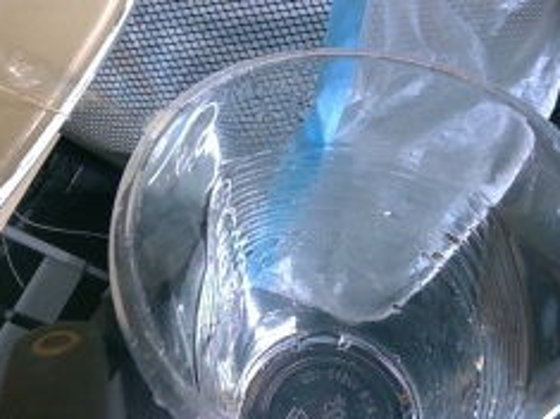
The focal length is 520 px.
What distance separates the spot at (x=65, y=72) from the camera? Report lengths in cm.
Estimated at 12.0 centimeters.
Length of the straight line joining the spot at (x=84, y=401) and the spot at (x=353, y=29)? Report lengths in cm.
Somewhere around 19.4 centimeters.
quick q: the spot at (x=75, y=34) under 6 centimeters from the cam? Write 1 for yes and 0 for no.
0
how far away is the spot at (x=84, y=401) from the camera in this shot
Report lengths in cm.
Maybe 5.9 centimeters.
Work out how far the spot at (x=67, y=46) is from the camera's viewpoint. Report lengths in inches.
It's 4.7 inches away.
